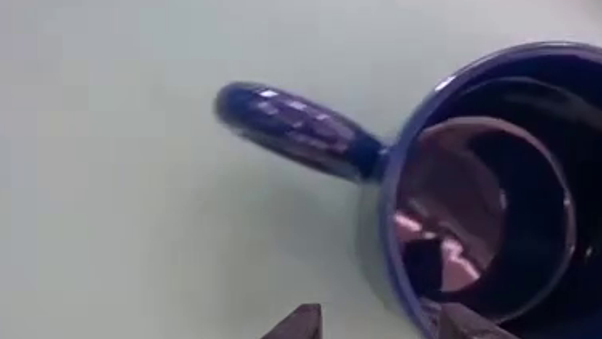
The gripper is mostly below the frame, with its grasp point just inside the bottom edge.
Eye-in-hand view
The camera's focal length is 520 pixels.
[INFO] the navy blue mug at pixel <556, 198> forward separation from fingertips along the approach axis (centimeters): 10.8
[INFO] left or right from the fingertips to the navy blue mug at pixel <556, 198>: right
